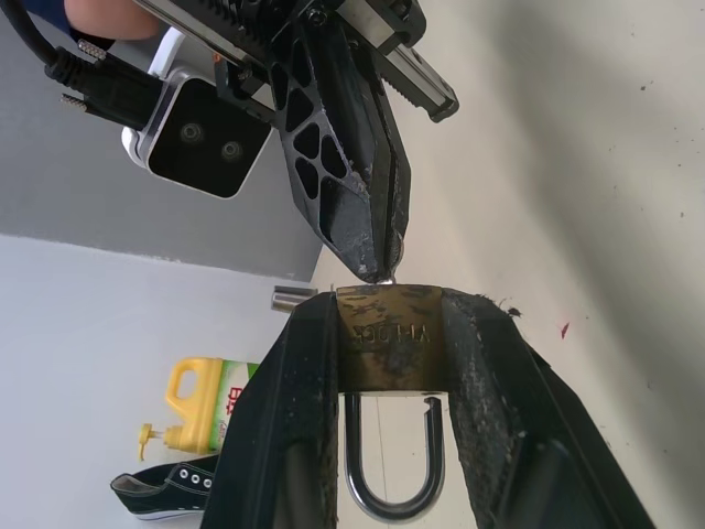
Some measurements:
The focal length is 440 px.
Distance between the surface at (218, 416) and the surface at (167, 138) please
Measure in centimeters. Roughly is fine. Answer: 52 cm
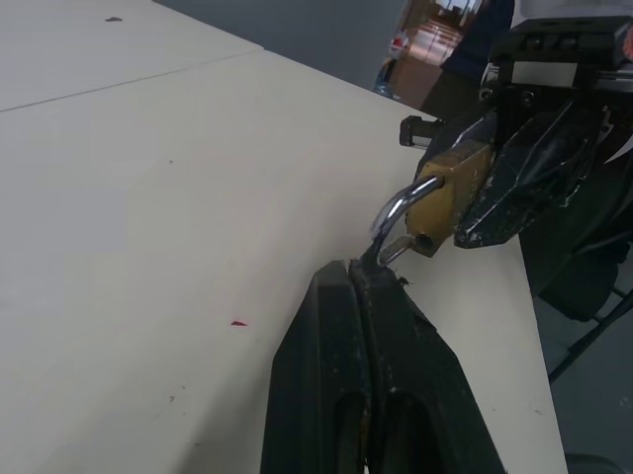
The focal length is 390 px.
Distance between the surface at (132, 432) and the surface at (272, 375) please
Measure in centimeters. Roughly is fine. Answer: 10 cm
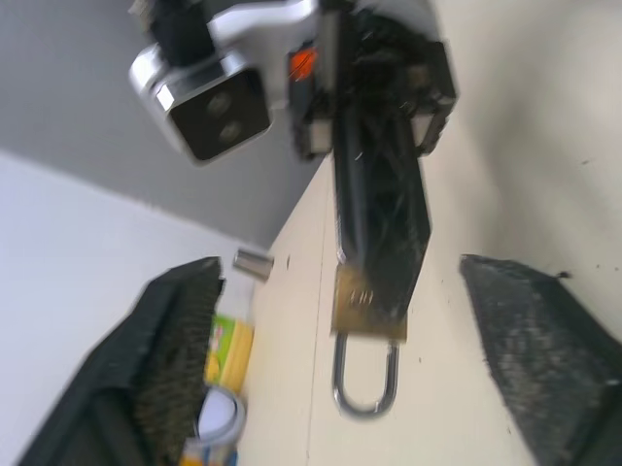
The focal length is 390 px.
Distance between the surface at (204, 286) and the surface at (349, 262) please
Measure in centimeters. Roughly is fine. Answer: 5 cm
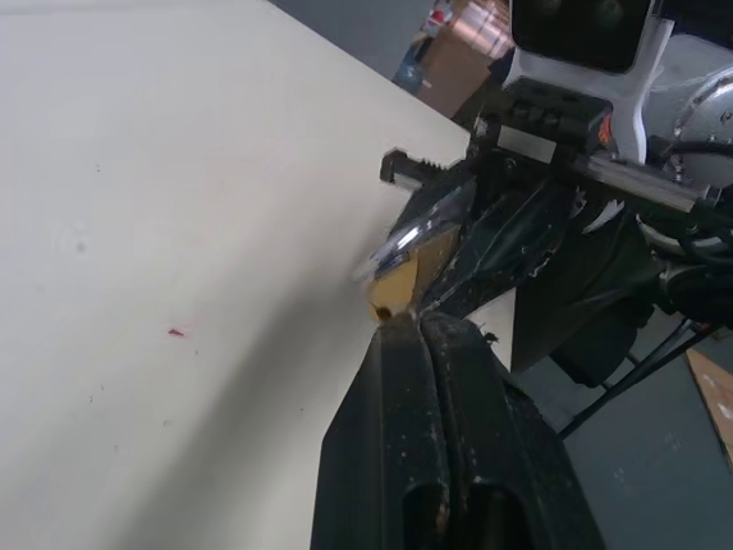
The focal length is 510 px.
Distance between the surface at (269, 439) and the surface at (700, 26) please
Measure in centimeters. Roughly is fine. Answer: 19 cm
